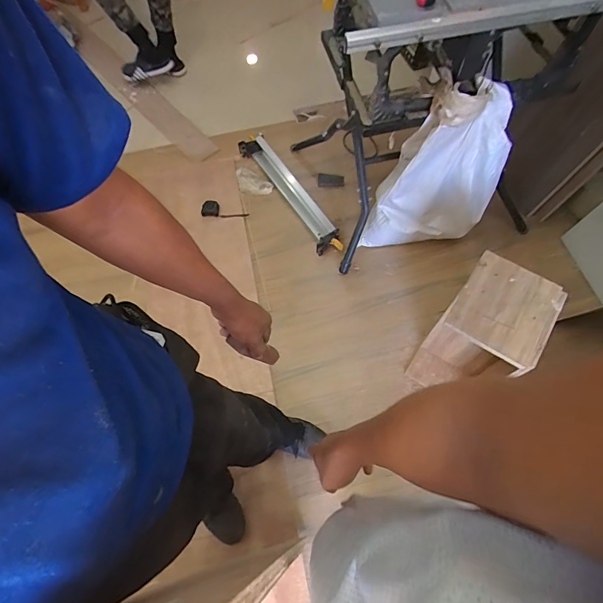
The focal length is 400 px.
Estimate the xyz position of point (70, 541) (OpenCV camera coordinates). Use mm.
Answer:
(-149, 155, 255)

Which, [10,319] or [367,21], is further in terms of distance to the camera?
[367,21]

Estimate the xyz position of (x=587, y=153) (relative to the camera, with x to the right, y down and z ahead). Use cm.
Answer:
(96.6, -50.0, 133.6)

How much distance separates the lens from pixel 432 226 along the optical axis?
1378 mm

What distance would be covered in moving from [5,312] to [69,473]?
10.9 centimetres

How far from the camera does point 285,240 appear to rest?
1582mm

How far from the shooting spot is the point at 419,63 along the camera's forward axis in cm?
184.4

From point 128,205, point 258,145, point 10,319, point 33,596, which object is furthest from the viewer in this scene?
point 258,145

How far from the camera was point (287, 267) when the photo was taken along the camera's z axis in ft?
5.088

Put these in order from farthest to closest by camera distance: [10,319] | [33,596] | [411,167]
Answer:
[411,167] → [33,596] → [10,319]

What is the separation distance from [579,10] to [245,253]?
46.58 inches

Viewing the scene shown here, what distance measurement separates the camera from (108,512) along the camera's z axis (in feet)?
0.962

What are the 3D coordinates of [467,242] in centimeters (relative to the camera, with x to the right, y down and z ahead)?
(67.4, -23.8, 160.4)

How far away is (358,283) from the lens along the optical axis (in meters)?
1.503

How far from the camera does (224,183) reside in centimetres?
166.4

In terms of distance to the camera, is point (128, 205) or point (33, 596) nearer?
point (33, 596)

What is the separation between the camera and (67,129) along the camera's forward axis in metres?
0.256

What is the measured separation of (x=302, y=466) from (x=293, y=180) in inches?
43.36

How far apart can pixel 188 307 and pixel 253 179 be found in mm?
667

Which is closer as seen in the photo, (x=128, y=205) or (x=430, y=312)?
(x=128, y=205)

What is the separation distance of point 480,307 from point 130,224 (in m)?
0.835

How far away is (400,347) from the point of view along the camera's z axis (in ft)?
4.585

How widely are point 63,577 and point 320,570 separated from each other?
0.863 feet
